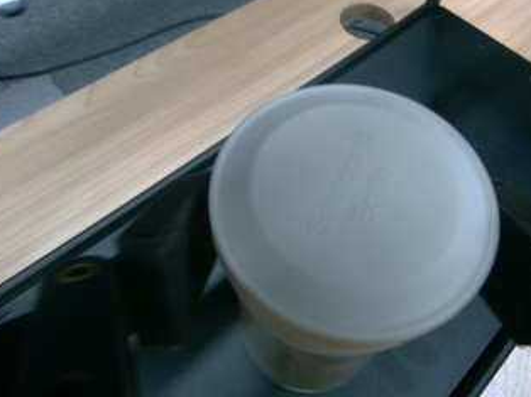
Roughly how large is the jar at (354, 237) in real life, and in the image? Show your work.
Physical span ≈ 6.1 cm
Opposite edges: (274, 102), (413, 337)
Apparent span = √((413 − 274)² + (337 − 102)²) = 273 px
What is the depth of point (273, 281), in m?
0.07
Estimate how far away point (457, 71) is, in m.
0.28
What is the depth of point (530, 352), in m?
0.19
